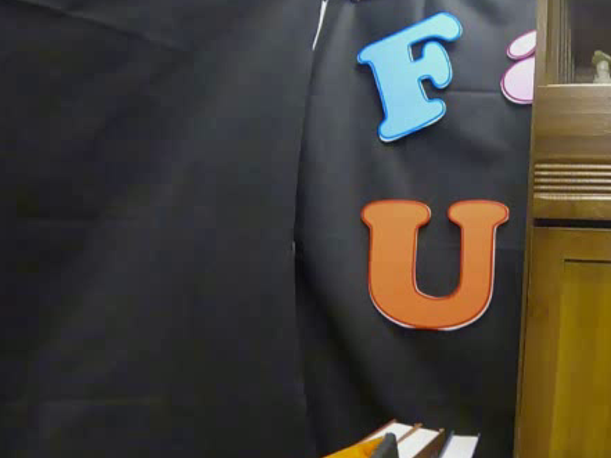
For this image, determine the depth of point (x=294, y=331). Answer in centimeters. Format: JSON

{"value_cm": 86}

How far is point (x=294, y=331) located from point (x=408, y=72) (centimeters)? Format: JSON

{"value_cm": 65}

Depth of point (x=408, y=72) from the viewer (centimeters)? Format: JSON

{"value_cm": 90}

From this vantage point, how far off is point (x=493, y=75) (centimeters)? Format: JSON

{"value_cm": 81}

Can you tell how far point (x=603, y=157) is from the camera (centimeters)? Format: JSON

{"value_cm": 30}

Next: depth of point (x=384, y=26) minus depth of point (x=510, y=121). Answer in centimeters. Format: JSON

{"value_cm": 18}

Estimate the distance between the camera and point (x=391, y=271). Answer in centimeters. Format: JSON

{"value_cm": 87}

